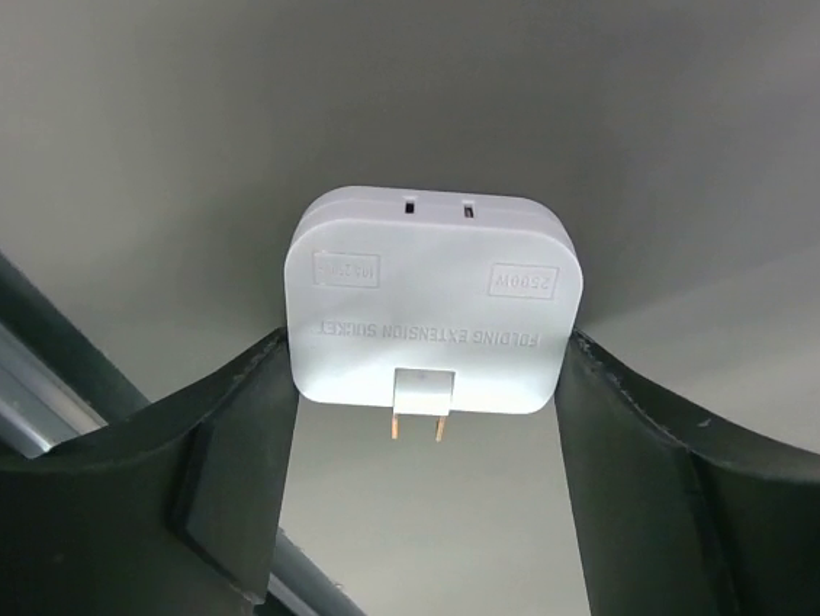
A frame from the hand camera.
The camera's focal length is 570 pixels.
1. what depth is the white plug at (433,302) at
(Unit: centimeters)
About 12.5 centimeters.
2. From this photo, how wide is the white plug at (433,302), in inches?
It's about 2.5 inches across.
